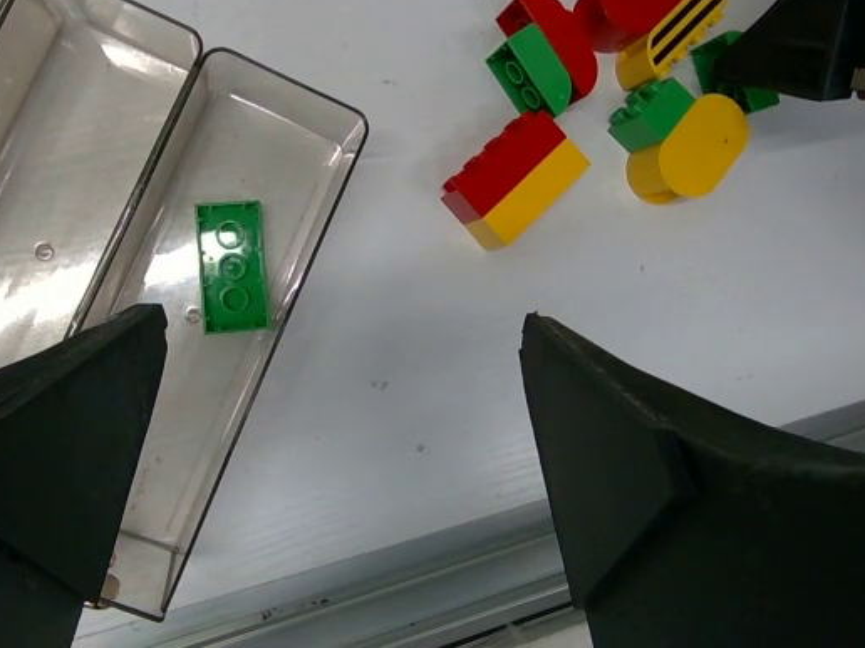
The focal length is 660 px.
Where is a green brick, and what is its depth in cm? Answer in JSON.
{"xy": [228, 225], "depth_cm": 32.2}
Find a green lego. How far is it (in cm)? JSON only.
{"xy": [527, 69], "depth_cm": 33.4}
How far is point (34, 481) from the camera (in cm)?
9.3
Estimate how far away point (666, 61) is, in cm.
34.9
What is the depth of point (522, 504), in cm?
35.5
